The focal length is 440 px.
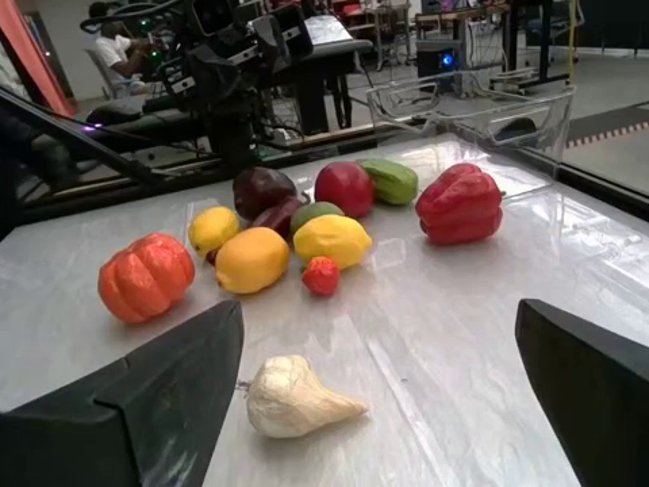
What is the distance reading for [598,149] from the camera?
121.24 inches

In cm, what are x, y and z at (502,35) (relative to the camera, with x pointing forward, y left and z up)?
(528.9, -216.8, 252.6)

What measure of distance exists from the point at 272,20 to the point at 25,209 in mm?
500

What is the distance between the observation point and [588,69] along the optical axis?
5.32 m

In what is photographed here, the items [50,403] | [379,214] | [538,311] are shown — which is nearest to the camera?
[50,403]

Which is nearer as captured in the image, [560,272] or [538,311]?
[538,311]

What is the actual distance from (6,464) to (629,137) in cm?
398.4

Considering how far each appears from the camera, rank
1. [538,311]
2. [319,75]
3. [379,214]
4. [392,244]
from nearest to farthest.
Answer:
[538,311] < [392,244] < [379,214] < [319,75]

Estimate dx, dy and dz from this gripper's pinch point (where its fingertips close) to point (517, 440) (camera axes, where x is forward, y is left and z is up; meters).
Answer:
(0.125, -0.091, -0.087)

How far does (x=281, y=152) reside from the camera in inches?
30.66

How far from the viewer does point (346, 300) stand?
37.3cm

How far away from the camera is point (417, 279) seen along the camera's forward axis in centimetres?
38.5

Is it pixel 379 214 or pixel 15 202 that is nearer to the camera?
pixel 379 214

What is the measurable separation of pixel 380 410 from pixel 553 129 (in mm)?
366

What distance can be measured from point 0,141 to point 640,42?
699.5 centimetres

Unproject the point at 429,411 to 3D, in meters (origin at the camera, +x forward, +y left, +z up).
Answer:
(0.260, -0.063, -0.101)

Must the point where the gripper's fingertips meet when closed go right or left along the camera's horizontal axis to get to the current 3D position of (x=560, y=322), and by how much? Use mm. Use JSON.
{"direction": "right", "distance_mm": 35}

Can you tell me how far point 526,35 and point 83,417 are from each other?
6461 mm

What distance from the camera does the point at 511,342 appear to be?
11.73 inches

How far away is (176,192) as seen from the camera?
2.348ft

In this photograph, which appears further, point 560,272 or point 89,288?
point 89,288

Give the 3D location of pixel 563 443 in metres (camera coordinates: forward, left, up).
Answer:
(0.088, -0.049, -0.041)

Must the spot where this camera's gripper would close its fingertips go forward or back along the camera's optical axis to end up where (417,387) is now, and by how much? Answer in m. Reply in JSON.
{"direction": "forward", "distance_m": 0.170}

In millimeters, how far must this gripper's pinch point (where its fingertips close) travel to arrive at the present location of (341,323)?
243

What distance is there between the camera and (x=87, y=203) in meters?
0.71

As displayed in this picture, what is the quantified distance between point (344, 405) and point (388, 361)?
0.06 meters

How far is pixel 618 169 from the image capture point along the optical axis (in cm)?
272.5
